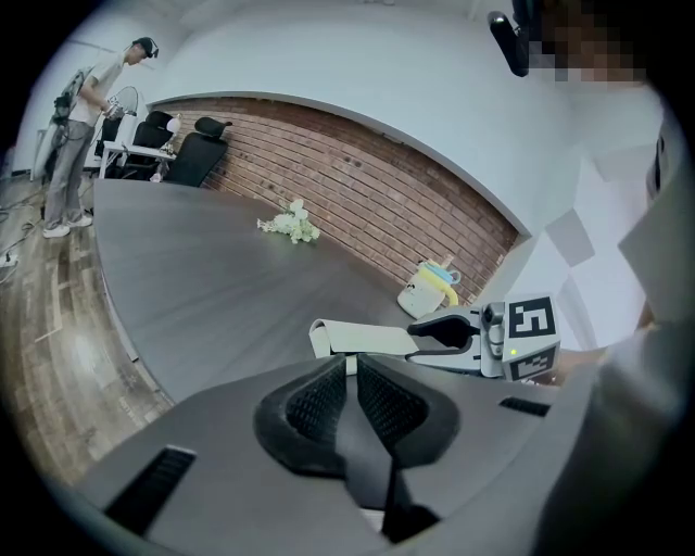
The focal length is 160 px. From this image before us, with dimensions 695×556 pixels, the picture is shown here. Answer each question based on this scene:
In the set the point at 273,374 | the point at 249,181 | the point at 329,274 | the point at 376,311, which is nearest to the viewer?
the point at 273,374

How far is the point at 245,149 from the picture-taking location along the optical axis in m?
0.89

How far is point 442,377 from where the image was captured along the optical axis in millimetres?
63

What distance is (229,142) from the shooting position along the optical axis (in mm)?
888

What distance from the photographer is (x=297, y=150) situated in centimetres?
84.9

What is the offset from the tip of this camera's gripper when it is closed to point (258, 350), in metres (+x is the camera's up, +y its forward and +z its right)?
(-0.019, 0.031, -0.095)

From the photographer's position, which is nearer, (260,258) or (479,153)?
(260,258)

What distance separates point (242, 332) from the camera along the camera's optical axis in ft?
0.48

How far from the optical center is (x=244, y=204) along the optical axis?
1.868 feet

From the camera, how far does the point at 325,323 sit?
0.603 ft

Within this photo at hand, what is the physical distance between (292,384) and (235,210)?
582 millimetres

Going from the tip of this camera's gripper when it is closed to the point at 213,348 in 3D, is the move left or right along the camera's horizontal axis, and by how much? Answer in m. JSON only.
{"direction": "left", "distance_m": 0.127}

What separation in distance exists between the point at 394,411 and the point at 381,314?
0.31m

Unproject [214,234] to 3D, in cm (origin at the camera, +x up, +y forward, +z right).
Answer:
(8.6, 26.9, -26.7)

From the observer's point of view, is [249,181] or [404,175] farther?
[249,181]

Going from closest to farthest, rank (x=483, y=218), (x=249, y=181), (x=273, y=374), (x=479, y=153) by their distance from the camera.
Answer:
(x=273, y=374) → (x=479, y=153) → (x=483, y=218) → (x=249, y=181)

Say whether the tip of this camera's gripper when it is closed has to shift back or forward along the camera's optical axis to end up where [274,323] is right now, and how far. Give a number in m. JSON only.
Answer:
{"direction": "forward", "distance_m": 0.072}

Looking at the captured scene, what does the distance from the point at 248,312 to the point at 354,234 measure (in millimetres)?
817

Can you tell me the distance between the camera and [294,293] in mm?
259

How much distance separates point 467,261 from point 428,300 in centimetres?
64.3

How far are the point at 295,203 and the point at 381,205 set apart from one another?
0.53 m

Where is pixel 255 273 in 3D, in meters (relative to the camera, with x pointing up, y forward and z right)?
(0.006, 0.245, -0.150)

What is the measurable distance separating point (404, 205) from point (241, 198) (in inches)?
32.60

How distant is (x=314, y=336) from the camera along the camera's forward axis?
0.18 meters

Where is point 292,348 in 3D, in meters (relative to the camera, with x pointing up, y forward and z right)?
(-0.078, 0.166, -0.061)

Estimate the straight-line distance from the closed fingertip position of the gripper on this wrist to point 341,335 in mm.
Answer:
73

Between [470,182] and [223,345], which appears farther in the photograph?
[470,182]
